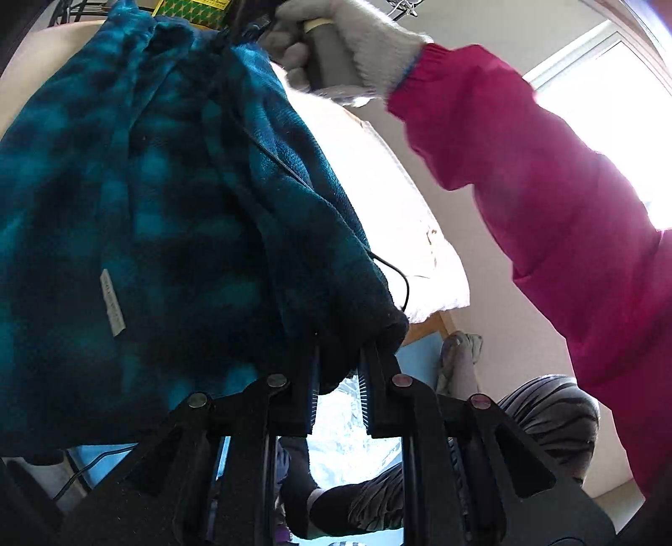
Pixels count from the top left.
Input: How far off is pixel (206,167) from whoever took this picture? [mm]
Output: 145
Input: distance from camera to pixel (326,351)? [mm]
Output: 106
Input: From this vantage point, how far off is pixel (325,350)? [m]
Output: 0.106
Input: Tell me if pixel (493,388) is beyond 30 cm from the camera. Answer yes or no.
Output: Yes
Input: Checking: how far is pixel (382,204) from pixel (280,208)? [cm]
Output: 36.7
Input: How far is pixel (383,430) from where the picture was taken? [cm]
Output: 6.4
